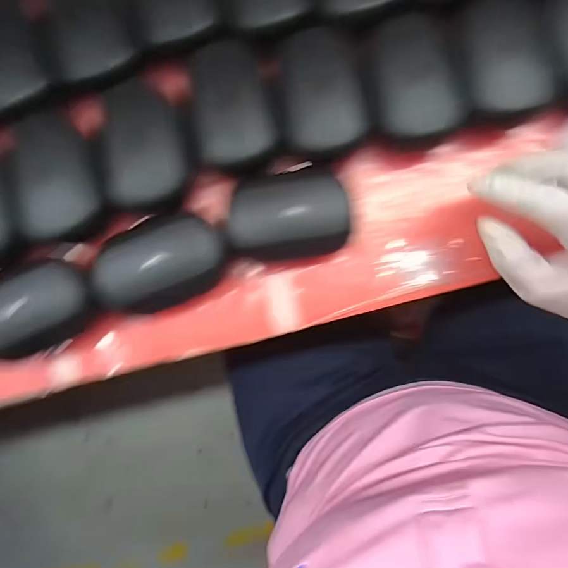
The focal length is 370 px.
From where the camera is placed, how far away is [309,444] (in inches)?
14.92

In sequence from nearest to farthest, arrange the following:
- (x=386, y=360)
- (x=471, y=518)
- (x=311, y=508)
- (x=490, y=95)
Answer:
(x=471, y=518), (x=490, y=95), (x=311, y=508), (x=386, y=360)

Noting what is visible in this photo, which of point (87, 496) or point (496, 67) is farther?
point (87, 496)

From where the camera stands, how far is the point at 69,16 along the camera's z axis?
24.0cm

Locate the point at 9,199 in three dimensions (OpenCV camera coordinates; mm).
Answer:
(-177, -54, 235)

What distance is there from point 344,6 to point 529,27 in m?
0.12

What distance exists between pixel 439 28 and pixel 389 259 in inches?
6.03

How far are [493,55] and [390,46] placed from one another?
6.5 cm

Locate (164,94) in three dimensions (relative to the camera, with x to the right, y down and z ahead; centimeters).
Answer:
(-7.9, -12.6, 24.2)

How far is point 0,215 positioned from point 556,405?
516 mm

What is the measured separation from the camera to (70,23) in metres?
0.24

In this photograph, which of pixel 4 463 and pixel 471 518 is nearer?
pixel 471 518

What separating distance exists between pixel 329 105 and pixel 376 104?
3.1cm

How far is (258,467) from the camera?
433 millimetres

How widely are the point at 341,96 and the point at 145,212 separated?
0.15 meters

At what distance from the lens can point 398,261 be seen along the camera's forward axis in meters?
0.26

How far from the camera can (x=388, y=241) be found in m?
0.26

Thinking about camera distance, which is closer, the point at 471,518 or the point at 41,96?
the point at 471,518

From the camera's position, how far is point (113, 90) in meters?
0.24

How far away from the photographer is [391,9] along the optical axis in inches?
9.60

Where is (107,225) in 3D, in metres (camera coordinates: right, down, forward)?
(-0.116, -0.038, 0.240)

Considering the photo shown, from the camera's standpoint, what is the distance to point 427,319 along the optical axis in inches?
19.90

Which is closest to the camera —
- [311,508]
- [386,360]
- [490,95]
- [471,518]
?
[471,518]
